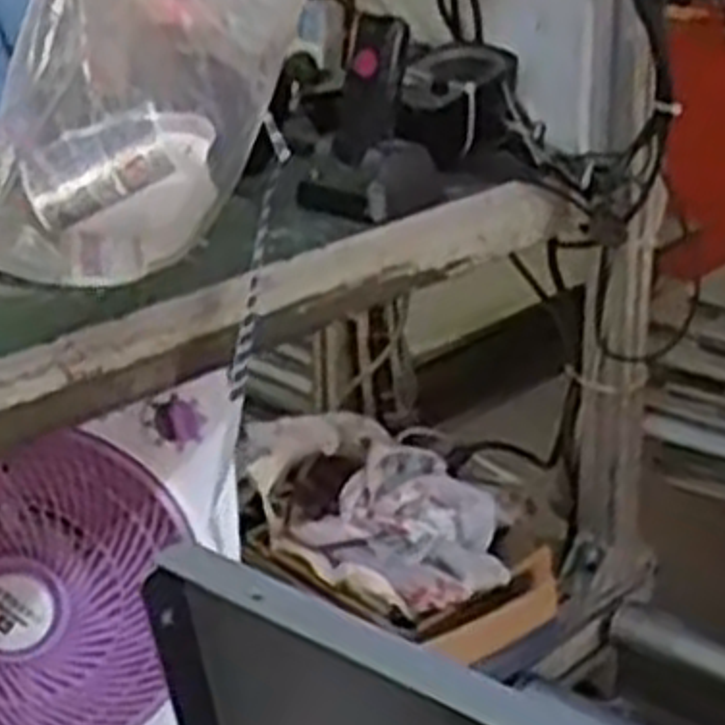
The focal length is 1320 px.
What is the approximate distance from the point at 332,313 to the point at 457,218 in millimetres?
166

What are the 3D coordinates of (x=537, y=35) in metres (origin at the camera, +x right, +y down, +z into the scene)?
(0.154, -0.289, 1.166)

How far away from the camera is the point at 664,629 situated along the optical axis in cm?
120.3

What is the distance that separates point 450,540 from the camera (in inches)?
45.83

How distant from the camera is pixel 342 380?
1.486m

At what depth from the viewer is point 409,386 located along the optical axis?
1448mm

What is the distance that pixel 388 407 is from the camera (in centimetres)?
147.1

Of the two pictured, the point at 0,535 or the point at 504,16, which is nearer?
the point at 0,535

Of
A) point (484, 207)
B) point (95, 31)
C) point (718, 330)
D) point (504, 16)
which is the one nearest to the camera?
point (95, 31)

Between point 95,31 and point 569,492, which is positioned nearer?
point 95,31

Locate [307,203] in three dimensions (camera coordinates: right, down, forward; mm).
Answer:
(-42, -122, 1007)

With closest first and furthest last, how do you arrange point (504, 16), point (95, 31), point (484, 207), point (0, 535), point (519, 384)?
point (95, 31) → point (0, 535) → point (484, 207) → point (504, 16) → point (519, 384)

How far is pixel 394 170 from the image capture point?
39.77 inches

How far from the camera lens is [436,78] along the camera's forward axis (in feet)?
3.589

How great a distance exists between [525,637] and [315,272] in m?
0.397

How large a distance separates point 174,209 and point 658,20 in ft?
1.706

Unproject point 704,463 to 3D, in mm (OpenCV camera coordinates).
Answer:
(324, 95, 1283)

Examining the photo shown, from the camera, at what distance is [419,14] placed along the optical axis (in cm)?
122.3

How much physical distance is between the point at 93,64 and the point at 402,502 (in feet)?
1.968

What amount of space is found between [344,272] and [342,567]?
1.099 feet

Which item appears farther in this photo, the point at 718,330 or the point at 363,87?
the point at 718,330

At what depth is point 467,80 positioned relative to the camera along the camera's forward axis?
1.078m

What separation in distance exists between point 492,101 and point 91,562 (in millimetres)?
488
